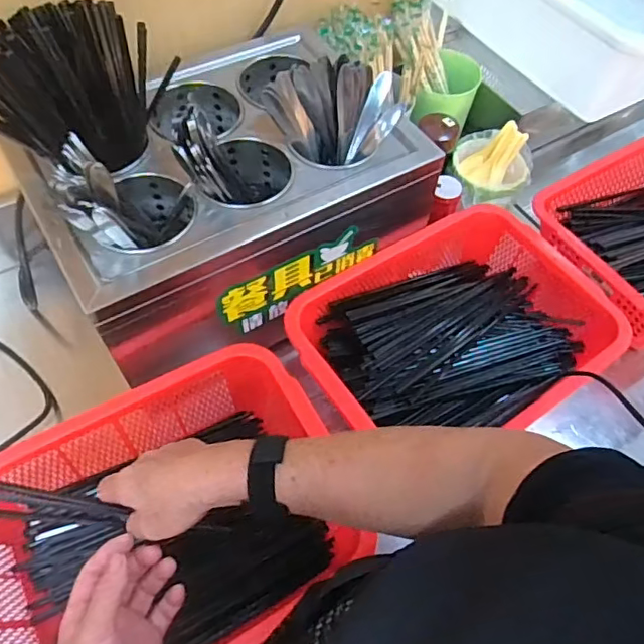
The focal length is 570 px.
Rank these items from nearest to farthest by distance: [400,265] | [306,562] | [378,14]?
[306,562]
[400,265]
[378,14]

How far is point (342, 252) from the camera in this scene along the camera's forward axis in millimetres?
636

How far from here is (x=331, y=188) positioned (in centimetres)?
58.8

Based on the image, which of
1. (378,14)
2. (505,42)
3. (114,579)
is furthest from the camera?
(505,42)

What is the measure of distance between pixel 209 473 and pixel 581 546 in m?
0.304

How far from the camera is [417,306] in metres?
0.687

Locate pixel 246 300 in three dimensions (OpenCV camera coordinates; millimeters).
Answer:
(-79, -23, 607)

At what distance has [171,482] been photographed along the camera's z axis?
45.0cm

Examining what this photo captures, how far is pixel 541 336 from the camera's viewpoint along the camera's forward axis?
2.227 feet

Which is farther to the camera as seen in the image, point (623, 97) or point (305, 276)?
point (623, 97)

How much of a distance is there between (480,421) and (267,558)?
0.277m

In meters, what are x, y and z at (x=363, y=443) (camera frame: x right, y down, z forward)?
(0.032, 0.089, 0.416)

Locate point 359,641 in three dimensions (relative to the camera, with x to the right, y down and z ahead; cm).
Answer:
(1.7, 13.7, 24.3)

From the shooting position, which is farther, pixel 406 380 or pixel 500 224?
pixel 500 224

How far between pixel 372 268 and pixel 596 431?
1.100 ft

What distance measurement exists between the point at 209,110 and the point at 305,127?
13.7 cm

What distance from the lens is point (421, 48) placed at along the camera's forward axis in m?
0.798

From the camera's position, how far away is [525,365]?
657 millimetres

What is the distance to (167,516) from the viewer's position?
44.7 centimetres

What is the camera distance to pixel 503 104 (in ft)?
2.796

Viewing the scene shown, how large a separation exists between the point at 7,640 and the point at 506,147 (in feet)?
2.625

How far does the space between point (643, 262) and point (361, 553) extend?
60.4 cm

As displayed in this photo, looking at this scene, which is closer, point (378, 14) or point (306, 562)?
point (306, 562)
